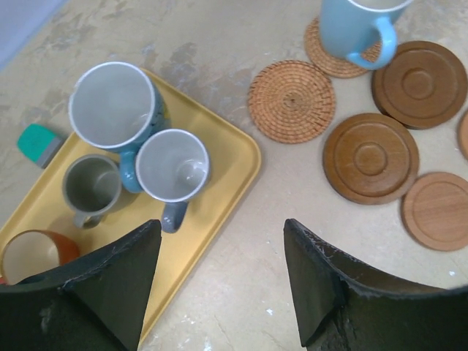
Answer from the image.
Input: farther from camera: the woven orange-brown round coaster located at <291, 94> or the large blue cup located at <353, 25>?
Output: The woven orange-brown round coaster, it's more distant.
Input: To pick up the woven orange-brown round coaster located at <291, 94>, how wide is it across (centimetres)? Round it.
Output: The woven orange-brown round coaster located at <291, 94>: about 11 centimetres.
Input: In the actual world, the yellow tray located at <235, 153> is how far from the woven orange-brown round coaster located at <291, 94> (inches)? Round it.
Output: About 4 inches, straight-line.
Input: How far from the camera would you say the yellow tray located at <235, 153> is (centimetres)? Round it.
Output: The camera is 35 centimetres from the yellow tray located at <235, 153>.
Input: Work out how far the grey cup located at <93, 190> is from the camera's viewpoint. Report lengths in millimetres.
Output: Its depth is about 342 millimetres.
